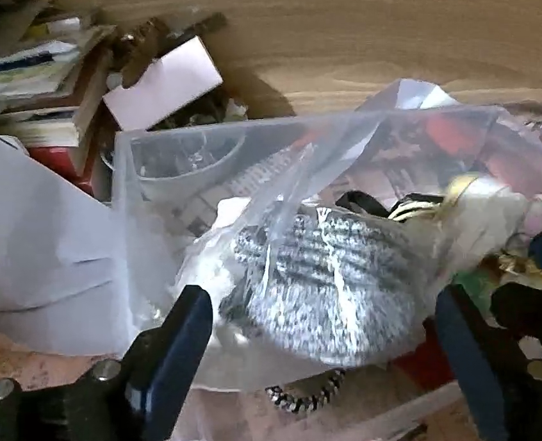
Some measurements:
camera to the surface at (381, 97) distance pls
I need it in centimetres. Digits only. 31.8
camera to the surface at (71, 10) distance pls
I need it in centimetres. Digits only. 23.9
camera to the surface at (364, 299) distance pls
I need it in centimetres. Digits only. 11.6
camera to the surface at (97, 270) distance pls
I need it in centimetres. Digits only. 22.0
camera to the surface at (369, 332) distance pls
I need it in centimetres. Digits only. 11.4
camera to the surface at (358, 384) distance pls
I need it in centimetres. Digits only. 18.2
